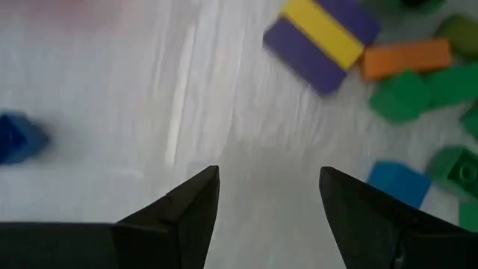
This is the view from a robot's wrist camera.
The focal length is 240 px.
Quick check: is the purple bar seen at (284, 39) less than 1.4cm wide?
Nope.
left or right: which way does the purple bar seen at (284, 39) go to reach the small blue cube seen at (393, 178)?
Right.
The yellow bar seen at (304, 12) is the destination. Which way should the green cube seen at (400, 99) be pushed: left or right?
Left.
Looking at the picture, would you say the orange block seen at (426, 56) is left or right of the yellow bar seen at (304, 12)?
Right.
